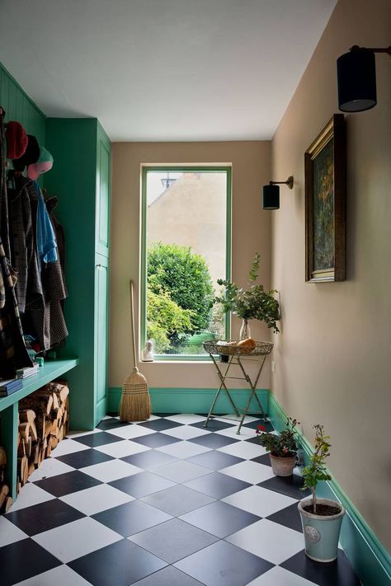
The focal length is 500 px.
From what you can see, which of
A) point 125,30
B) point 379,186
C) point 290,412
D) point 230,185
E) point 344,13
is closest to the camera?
point 379,186

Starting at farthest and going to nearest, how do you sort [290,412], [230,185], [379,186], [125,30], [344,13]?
[230,185], [290,412], [125,30], [344,13], [379,186]

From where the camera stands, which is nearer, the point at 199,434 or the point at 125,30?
the point at 125,30

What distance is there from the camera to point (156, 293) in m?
4.75

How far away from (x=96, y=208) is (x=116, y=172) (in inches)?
29.4

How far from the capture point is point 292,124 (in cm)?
354

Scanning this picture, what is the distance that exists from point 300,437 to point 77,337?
6.31ft

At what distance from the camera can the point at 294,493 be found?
2.75 m

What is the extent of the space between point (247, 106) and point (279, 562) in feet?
10.0

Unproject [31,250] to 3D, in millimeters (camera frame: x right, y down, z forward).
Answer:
(-1029, -264, 3113)

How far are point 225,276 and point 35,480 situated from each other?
253cm

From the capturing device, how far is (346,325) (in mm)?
2176

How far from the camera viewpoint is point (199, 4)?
2.44 metres

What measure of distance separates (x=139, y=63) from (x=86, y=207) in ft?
4.33

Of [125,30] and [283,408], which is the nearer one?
[125,30]

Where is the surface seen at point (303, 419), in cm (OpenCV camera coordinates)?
(67, 79, 310)

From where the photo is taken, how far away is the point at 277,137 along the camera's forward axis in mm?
4230

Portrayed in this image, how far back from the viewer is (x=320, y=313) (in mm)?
2652

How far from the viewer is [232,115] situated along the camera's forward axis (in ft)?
13.0

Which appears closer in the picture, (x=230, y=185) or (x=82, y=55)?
(x=82, y=55)

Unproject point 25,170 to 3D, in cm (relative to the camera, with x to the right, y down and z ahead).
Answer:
(-121, -88, 353)

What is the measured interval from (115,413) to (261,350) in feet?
4.91

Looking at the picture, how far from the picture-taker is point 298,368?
3273 millimetres
